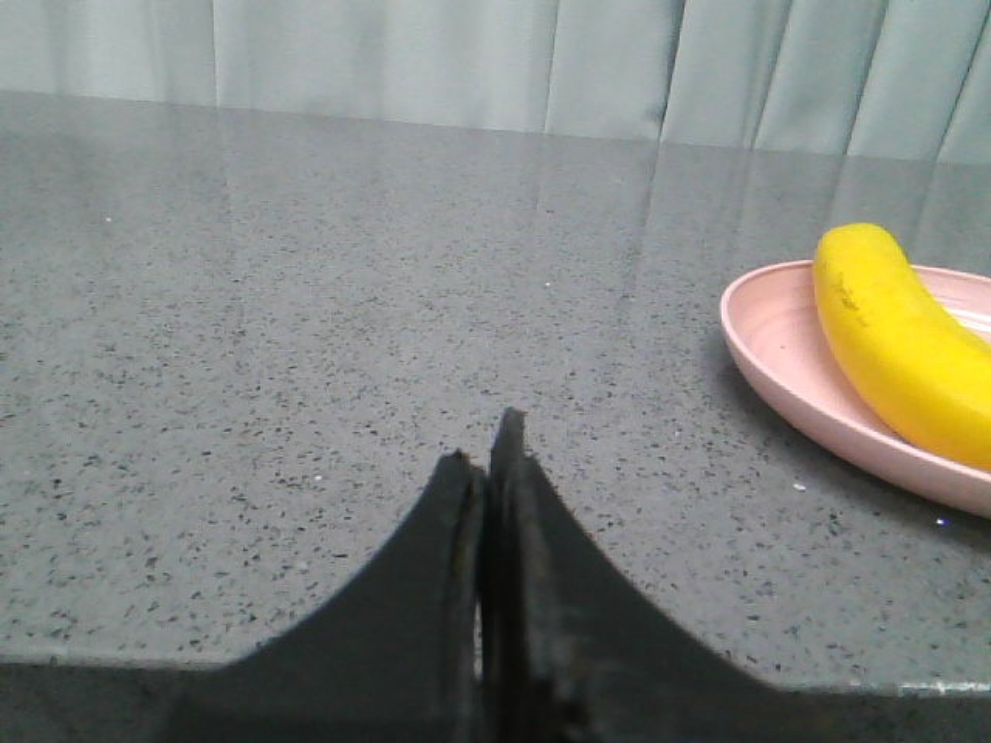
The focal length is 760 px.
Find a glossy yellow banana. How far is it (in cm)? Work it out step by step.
Position in the image: (914, 362)
Edges: (860, 393), (948, 315)
Size in the image = √((948 - 860)² + (393 - 315)²) = 118 px
Actual size ≈ 4.6 cm
Distance = focal length × actual size / size in the image = 760 × 4.6 / 118 = 29.6 cm
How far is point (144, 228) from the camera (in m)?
0.430
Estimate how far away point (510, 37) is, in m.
0.716
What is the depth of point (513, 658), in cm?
8.1
